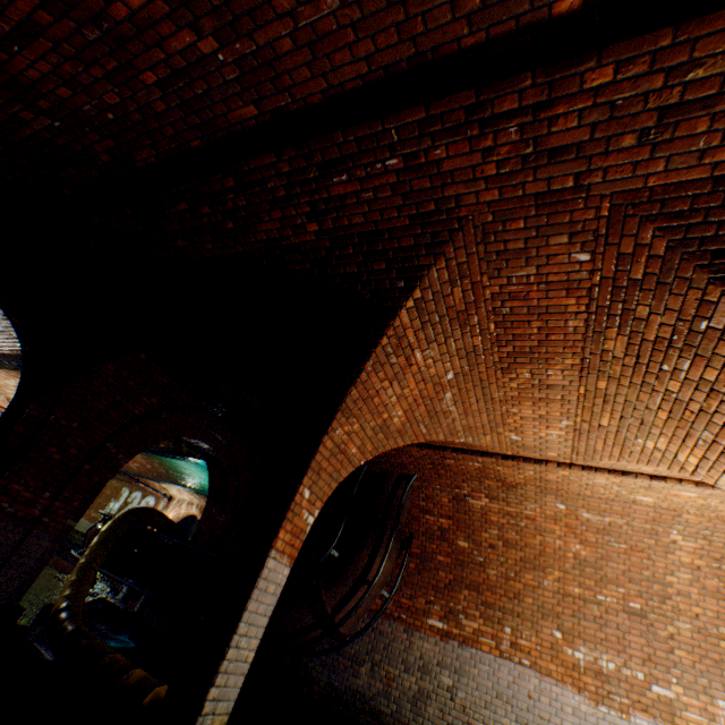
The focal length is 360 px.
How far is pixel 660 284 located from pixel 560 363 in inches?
50.4

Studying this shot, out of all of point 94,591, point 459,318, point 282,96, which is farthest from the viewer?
point 94,591

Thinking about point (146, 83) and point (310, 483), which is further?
point (310, 483)

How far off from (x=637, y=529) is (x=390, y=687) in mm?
5058

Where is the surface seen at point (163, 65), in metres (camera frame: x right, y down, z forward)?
(-1.37, -2.05, 2.50)

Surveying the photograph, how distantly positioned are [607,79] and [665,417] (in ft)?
10.3

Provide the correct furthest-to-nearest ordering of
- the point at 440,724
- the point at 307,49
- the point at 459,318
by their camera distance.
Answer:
the point at 440,724
the point at 459,318
the point at 307,49

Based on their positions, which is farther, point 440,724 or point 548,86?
point 440,724

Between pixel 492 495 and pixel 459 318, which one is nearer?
pixel 459 318

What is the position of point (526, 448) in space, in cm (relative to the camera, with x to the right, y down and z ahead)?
(245, 128, 542)

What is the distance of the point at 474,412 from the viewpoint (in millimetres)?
4945

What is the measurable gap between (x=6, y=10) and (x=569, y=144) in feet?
11.3

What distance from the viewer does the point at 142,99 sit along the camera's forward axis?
9.21 ft

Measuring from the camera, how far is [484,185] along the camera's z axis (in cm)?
259

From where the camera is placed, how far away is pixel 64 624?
211 inches

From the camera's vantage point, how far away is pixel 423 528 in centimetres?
758

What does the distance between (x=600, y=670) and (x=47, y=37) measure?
31.7 ft

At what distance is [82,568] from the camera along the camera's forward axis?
690 cm

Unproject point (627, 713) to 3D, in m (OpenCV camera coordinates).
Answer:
(3.91, 5.19, 5.36)

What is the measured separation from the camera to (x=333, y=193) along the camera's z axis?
3018mm

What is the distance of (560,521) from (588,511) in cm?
53

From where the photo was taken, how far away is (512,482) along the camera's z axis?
621 cm

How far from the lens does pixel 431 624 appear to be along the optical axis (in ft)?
22.5
